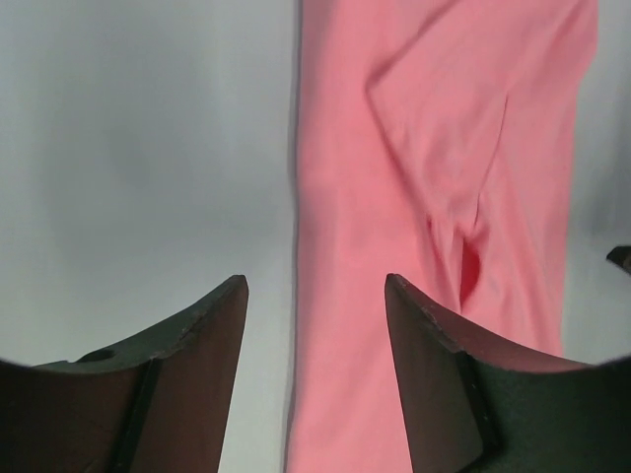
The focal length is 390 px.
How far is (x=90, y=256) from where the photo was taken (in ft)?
0.53

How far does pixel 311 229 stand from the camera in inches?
7.64

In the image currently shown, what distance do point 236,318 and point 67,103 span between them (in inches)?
4.35

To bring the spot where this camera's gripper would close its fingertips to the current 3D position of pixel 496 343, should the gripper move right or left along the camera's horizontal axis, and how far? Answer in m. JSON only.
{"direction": "right", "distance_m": 0.041}

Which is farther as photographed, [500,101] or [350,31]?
[500,101]

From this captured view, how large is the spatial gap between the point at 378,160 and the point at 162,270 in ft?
0.40

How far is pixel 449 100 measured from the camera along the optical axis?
22.1 cm

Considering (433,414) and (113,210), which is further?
(113,210)

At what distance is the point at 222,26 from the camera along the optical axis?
0.561ft

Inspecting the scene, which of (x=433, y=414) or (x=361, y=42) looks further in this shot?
(x=361, y=42)

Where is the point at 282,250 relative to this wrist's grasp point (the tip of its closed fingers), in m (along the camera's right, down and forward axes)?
(-0.016, -0.012, 0.045)

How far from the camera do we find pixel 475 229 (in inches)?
9.36

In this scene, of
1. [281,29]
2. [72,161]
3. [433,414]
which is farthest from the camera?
[281,29]

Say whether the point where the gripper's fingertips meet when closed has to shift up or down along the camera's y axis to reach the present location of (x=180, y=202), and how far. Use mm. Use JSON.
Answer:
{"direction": "up", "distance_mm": 34}

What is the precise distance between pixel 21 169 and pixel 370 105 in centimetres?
15.8

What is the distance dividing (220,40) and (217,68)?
0.01 meters

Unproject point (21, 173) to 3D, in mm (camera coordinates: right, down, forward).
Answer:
(-116, -26, 149)

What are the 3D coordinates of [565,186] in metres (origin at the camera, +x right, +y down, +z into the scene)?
(0.176, -0.038, 0.272)

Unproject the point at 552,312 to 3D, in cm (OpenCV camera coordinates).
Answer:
(17.0, 5.3, 27.8)

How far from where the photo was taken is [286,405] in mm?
203

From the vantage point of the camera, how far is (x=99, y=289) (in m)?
0.16

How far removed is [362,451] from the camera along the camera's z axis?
220 mm

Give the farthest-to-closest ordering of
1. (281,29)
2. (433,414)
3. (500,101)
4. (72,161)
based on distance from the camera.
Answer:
1. (500,101)
2. (281,29)
3. (72,161)
4. (433,414)

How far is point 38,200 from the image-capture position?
0.499 feet

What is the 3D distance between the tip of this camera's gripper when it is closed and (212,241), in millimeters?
60

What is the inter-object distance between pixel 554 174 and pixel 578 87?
64 mm

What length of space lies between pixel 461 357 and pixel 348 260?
0.13 metres
